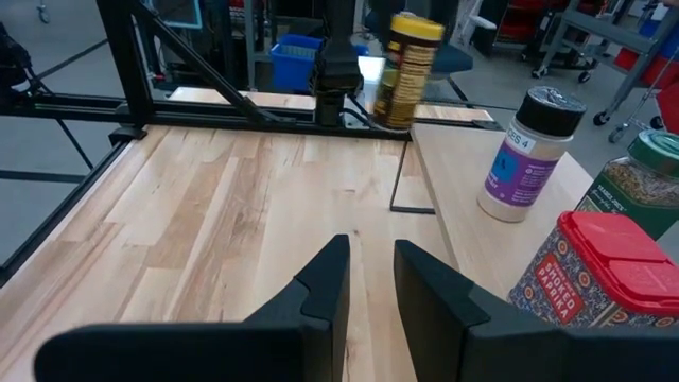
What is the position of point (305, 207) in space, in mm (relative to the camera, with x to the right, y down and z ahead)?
(-54, 20, 527)

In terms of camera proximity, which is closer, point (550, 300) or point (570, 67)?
point (550, 300)

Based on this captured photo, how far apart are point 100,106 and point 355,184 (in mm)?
541

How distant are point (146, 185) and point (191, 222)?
119 mm

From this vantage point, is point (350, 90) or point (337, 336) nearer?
point (337, 336)

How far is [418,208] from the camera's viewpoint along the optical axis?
54.6cm

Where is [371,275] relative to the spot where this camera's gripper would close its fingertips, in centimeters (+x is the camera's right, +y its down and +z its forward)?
(2.9, 8.4, 32.8)

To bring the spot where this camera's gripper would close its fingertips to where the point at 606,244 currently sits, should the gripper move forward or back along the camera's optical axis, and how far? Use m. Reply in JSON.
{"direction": "forward", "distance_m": 0.071}

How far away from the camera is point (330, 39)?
23.57 inches

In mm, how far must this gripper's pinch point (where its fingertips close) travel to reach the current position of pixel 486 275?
190

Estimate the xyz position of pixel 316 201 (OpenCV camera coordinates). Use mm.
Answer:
(-37, 10, 540)

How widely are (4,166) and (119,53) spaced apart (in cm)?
187.5

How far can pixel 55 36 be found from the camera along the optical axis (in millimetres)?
3335

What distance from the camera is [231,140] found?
2.157ft

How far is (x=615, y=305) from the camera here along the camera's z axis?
0.161 metres

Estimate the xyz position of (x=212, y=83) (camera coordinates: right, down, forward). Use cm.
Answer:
(-23.4, -20.4, 62.8)

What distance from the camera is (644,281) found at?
16.2cm

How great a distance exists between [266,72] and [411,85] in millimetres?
3002

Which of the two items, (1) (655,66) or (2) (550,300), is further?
(1) (655,66)

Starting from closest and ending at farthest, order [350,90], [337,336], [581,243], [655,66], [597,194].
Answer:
[337,336] < [581,243] < [597,194] < [350,90] < [655,66]

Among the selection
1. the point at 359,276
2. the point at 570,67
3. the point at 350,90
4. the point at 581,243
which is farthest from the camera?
the point at 570,67

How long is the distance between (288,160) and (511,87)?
353.8 centimetres

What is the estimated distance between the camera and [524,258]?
28.1 centimetres

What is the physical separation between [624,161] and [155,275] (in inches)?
18.51

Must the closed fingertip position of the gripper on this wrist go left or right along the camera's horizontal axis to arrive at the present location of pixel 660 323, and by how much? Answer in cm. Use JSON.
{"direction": "right", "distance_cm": 14.1}

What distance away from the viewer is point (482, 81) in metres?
3.556

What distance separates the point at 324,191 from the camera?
0.561 m
